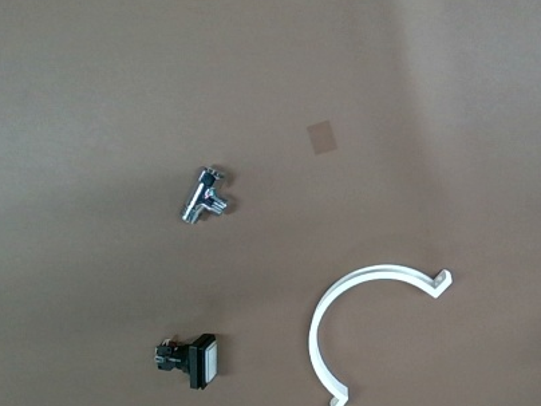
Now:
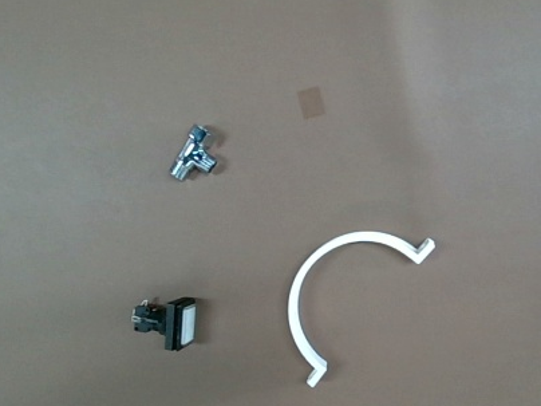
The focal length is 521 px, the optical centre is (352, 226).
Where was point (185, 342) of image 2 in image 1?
[209, 379]
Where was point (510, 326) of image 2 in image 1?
[525, 349]
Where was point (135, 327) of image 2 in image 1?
[159, 366]
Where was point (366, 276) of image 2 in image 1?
[383, 308]
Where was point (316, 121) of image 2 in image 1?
[328, 157]
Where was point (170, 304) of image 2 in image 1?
[192, 346]
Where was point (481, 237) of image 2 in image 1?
[497, 267]
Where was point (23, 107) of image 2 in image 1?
[21, 153]
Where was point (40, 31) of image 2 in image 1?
[30, 71]
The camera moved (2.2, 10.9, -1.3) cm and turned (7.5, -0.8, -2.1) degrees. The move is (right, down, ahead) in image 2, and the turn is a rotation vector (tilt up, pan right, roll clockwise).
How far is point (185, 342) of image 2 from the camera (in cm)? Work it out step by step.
Same point in image 1: (209, 379)
Lens distortion: small
With the camera's turn undone = (209, 379) rotated by (-7.5, 0.8, 2.1) degrees = (203, 450)
Shift in y = 450 - 342 = 108 px
Pixels from centre = 450 - 226 = 224 px
Depth = (focal length * move down - pixels from centre * move ahead) / shift = (521 * 10.9 - 224 * (-1.3)) / 108 = (5678.9 - (-291.2)) / 108 = 5970.1 / 108 = 55.3 cm
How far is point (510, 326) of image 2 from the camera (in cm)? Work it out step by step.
Same point in image 1: (525, 349)
Lens distortion: small
With the camera's turn undone = (525, 349) rotated by (-7.5, 0.8, 2.1) degrees = (534, 431)
Shift in y = 431 - 326 = 105 px
Pixels from centre = 431 - 226 = 205 px
Depth = (focal length * move down - pixels from centre * move ahead) / shift = (521 * 10.9 - 205 * (-1.3)) / 105 = (5678.9 - (-266.5)) / 105 = 5945.4 / 105 = 56.6 cm
